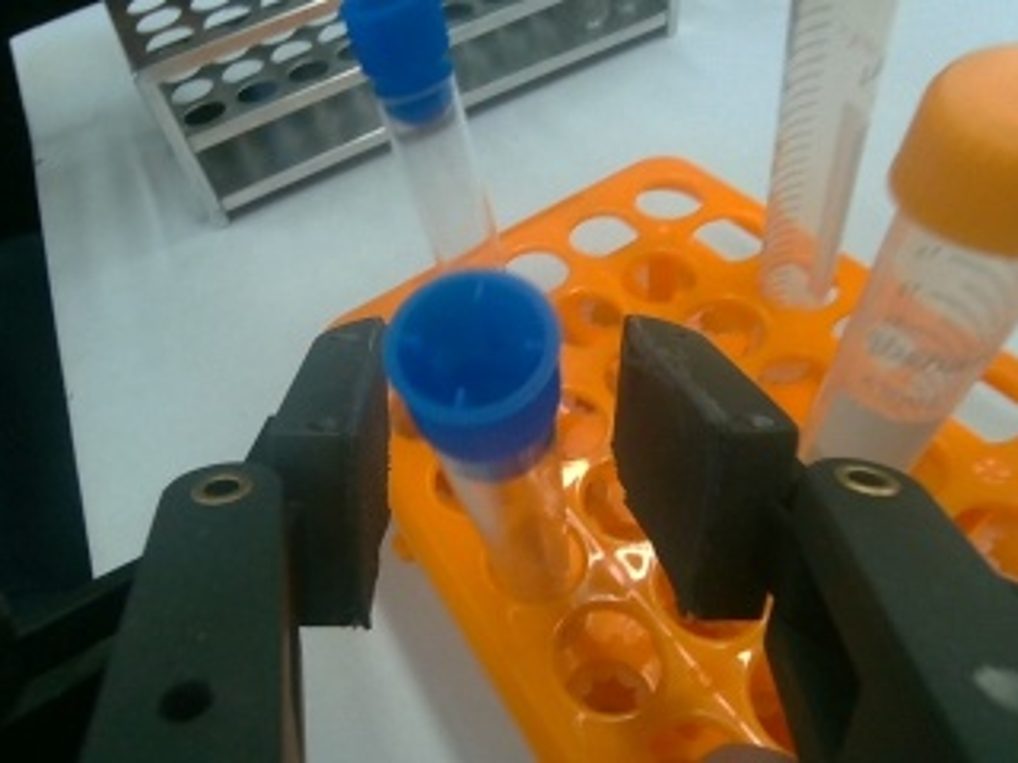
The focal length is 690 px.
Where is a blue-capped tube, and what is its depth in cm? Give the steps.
Position in the image: (411, 71)
Endpoints: (389, 134), (463, 115)
Apparent span = √((463 − 389)² + (134 − 115)²) = 76 px
True span ≈ 1.3 cm
Distance = focal length × true span ÷ apparent span = 690 × 1.3 ÷ 76 = 11.8 cm
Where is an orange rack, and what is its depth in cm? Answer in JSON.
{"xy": [631, 681], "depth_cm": 11.8}
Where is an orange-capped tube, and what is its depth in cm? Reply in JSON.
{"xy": [1010, 170], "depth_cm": 6.0}
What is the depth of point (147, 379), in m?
0.25
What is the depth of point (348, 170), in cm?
31.4
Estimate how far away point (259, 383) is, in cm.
24.1
